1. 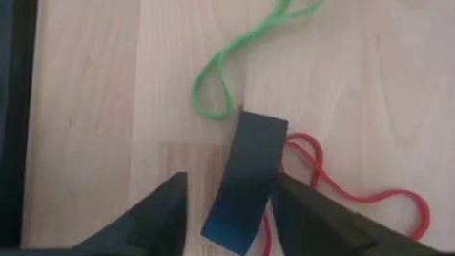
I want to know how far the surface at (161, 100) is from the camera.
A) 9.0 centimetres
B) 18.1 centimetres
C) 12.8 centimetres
C
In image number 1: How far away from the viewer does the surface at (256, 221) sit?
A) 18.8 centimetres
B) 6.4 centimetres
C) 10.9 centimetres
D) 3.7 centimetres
C
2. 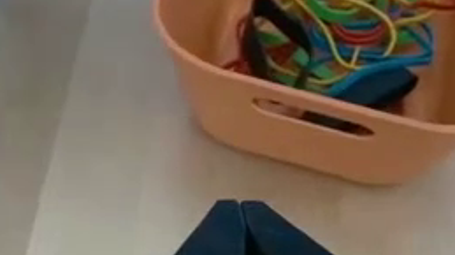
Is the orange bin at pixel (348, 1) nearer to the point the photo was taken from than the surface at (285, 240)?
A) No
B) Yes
A
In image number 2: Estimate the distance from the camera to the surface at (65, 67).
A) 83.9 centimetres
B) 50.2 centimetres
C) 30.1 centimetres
C
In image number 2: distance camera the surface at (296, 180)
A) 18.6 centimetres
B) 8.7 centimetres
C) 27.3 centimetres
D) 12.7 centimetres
C
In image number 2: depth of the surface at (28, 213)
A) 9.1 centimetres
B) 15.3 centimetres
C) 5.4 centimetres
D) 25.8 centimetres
D
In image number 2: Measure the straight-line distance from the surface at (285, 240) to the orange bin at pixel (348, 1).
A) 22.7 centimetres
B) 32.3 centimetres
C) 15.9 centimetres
A
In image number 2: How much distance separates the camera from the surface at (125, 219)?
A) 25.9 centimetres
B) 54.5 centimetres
A
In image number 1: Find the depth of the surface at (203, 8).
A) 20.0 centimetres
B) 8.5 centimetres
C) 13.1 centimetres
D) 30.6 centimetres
C
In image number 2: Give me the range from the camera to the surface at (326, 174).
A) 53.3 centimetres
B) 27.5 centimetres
B
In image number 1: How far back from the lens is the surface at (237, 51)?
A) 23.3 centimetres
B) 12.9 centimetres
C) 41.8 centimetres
B
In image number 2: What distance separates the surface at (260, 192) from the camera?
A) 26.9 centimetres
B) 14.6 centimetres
A
